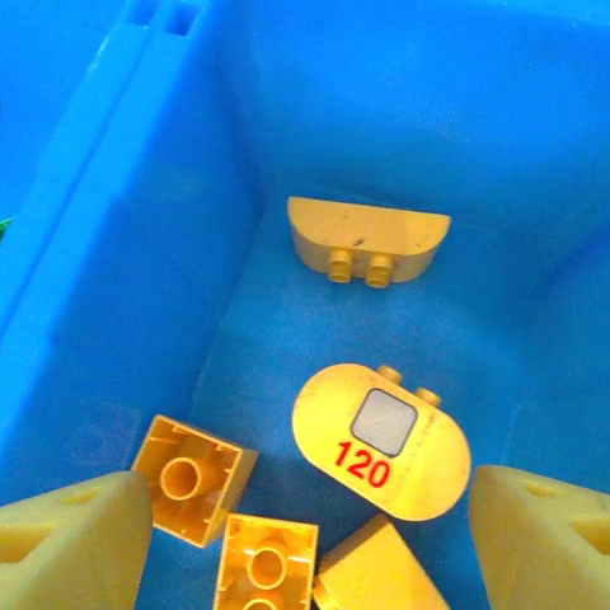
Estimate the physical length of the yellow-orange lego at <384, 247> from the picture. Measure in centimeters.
5.5 centimeters
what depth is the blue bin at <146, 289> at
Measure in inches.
5.5 inches
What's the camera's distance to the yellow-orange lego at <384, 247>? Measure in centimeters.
19.1 centimeters
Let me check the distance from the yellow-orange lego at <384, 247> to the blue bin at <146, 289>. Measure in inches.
3.6 inches
